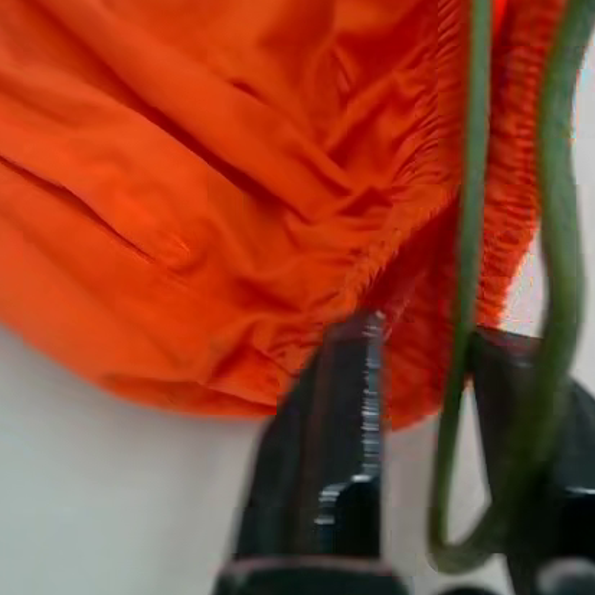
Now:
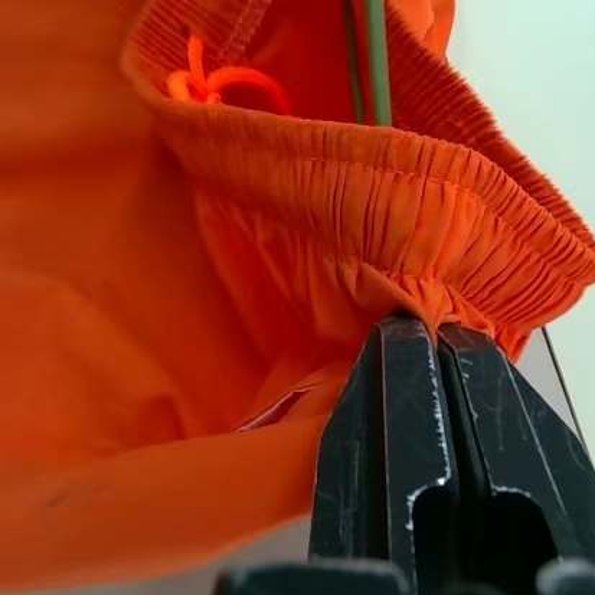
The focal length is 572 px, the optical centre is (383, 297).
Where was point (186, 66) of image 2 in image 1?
out of view
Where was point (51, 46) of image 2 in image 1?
out of view
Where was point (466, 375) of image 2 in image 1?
on the gripper
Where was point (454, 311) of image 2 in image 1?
moved
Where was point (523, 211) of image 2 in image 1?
moved
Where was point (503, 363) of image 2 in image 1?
on the gripper
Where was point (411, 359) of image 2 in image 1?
on the gripper
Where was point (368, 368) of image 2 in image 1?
on the gripper
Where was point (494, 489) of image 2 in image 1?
on the gripper
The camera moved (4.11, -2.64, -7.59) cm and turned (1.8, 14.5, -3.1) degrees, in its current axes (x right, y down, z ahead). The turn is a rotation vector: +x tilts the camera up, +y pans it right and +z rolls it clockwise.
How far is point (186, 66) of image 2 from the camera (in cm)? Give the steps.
Same point in image 1: out of view, so can't triangulate
Depth by eye ≈ 13.7 cm
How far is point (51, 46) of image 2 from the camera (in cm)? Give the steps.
Same point in image 1: out of view, so can't triangulate
Depth by eye ≈ 18.8 cm
